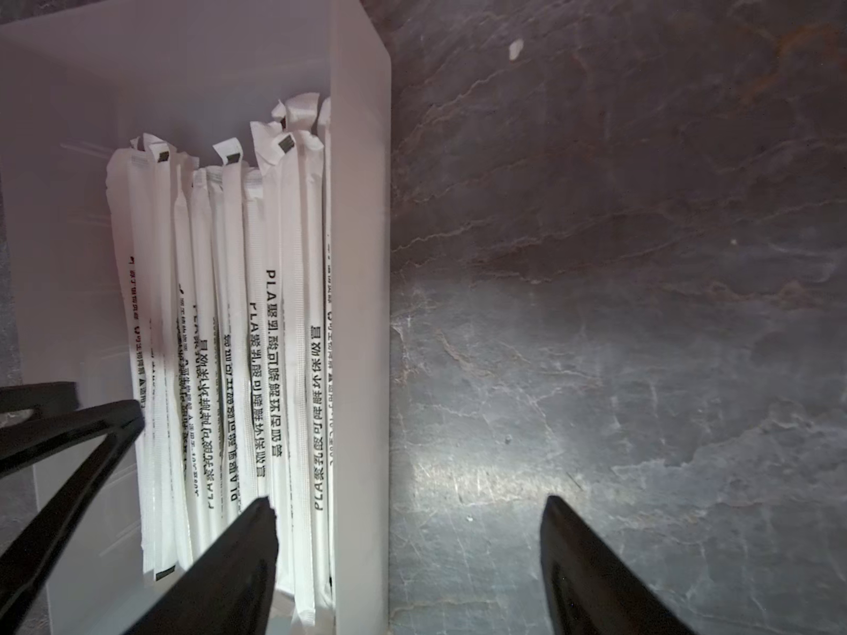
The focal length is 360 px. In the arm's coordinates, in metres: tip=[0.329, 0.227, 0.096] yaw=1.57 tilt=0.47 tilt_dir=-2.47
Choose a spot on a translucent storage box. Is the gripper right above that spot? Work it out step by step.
Translucent storage box: pixel (104, 72)
Going straight down, the gripper lands at: (458, 411)
Error right in the image ≈ -0.182 m
Error up in the image ≈ 0.156 m
Image right, in the arm's axes = (cos(yaw), sin(yaw)) = (cos(1.57), sin(1.57)) = (0.001, 1.000)
Image up, in the arm's axes = (-sin(yaw), cos(yaw)) = (-1.000, 0.001)
Move = error right × image right + error up × image up = -0.182 × (0.001, 1.000) + 0.156 × (-1.000, 0.001) = (-0.156, -0.182) m
New position = tip + move = (0.329, 0.227) + (-0.156, -0.182) = (0.173, 0.045) m
Length of the move = √((-0.156)² + (-0.182)²) = 0.240 m
Lined up (within 0.02 m)? 0.240 ≥ 0.02, so no
